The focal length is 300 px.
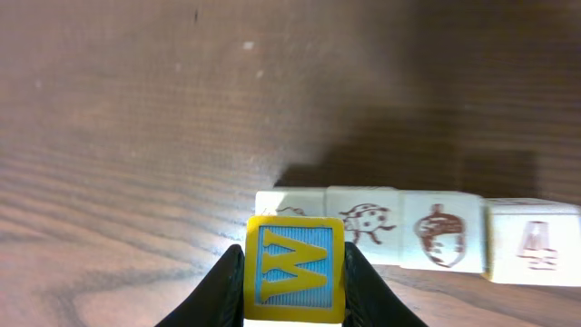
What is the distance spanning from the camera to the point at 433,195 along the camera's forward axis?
0.382 ft

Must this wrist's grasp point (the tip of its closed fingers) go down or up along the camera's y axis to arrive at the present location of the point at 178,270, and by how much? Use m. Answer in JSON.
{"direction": "down", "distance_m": 0.027}

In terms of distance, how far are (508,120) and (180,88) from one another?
17.3 centimetres

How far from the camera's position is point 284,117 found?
159 mm

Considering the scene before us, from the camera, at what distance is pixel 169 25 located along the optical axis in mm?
175

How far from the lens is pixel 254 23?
164 mm

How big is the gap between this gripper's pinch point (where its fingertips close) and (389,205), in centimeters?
5.1

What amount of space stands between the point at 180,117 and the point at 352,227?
11.5 centimetres

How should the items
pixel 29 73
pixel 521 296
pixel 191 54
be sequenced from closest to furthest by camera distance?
pixel 521 296 < pixel 191 54 < pixel 29 73

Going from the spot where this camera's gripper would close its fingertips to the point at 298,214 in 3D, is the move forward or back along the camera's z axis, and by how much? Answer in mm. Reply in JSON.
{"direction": "forward", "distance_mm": 30}

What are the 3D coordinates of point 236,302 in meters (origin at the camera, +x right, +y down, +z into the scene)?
(-0.014, 0.038, 0.080)

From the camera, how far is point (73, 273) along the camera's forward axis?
0.182 m

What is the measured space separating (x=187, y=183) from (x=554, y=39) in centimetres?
19.7

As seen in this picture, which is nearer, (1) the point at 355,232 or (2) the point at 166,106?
(1) the point at 355,232

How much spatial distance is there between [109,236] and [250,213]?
9.1 cm

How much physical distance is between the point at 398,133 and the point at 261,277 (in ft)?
0.334

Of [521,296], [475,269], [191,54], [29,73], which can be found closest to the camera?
[475,269]

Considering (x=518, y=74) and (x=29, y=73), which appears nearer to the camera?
(x=518, y=74)

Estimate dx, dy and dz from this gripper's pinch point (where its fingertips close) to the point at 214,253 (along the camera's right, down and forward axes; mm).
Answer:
(-41, 16, 70)

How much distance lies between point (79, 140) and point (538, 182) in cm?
25.4

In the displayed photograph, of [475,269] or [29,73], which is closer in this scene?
[475,269]

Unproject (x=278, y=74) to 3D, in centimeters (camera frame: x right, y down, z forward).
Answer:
(-0.5, -4.8, 16.1)

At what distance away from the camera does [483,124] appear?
0.141 metres

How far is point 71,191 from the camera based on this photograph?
0.184m

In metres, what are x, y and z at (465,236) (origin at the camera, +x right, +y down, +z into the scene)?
(0.069, 0.029, 0.113)

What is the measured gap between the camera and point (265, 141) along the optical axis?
0.161 metres

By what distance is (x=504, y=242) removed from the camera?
0.362ft
